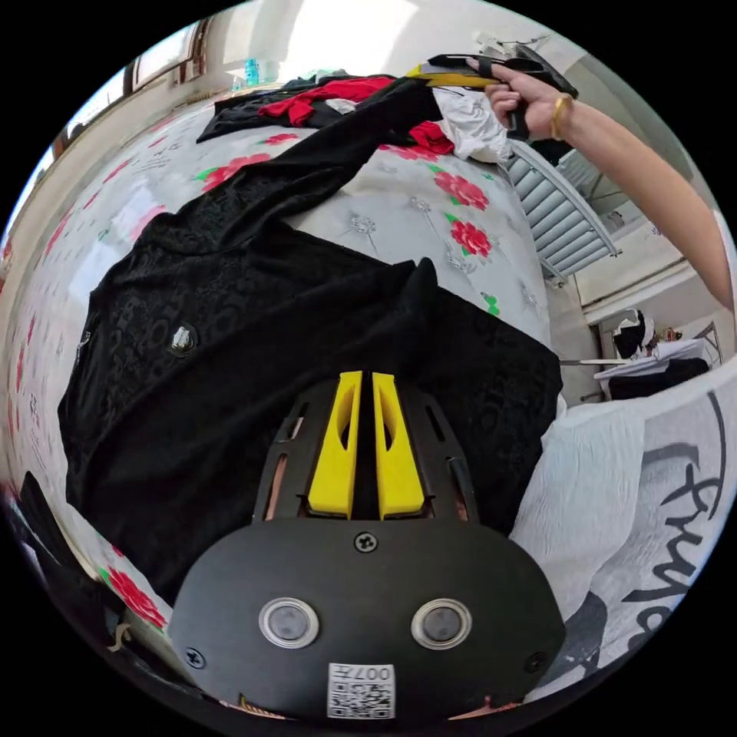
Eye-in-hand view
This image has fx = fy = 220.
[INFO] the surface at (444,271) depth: 0.31 meters
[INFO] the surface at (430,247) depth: 0.31 meters
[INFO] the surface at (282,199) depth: 0.28 meters
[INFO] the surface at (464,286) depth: 0.31 meters
